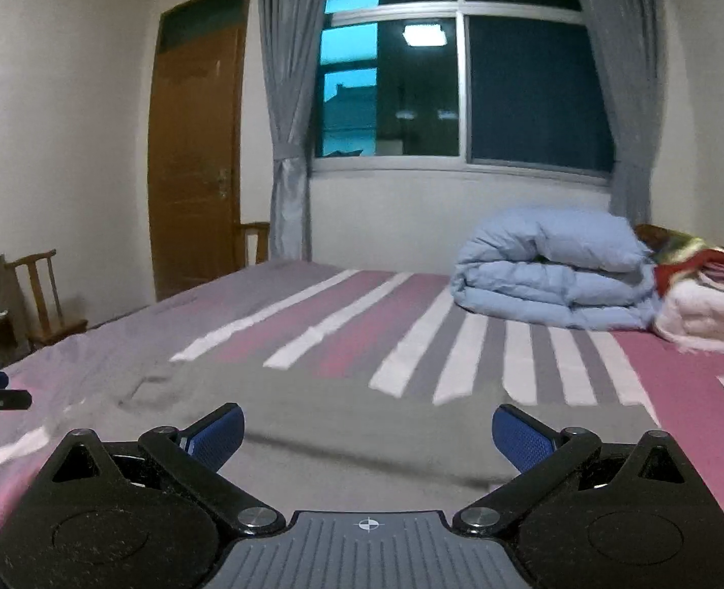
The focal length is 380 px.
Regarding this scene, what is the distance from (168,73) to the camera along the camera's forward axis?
195.3 cm

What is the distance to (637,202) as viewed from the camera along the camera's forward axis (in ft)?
4.405

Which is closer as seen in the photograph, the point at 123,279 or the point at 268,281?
the point at 268,281

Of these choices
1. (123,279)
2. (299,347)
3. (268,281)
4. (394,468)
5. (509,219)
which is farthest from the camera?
(123,279)

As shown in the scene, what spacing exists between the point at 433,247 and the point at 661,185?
48.12 inches

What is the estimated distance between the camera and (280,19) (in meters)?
1.588

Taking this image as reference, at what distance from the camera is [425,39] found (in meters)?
1.618

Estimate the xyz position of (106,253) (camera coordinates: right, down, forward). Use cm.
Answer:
(-163.1, -28.7, 202.1)

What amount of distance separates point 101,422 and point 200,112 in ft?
6.851

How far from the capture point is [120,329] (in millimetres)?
795

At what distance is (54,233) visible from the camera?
1.620 metres

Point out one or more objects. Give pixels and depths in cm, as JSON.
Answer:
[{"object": "pants", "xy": [349, 417], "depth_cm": 45.8}]

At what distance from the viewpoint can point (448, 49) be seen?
159.9cm

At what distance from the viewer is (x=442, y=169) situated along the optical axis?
172.9 centimetres

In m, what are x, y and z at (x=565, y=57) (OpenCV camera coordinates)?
(0.999, -1.207, 1.425)

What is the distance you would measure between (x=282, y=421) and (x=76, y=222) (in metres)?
2.160

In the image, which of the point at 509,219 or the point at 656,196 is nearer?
the point at 509,219

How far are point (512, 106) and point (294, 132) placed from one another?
108.0 cm
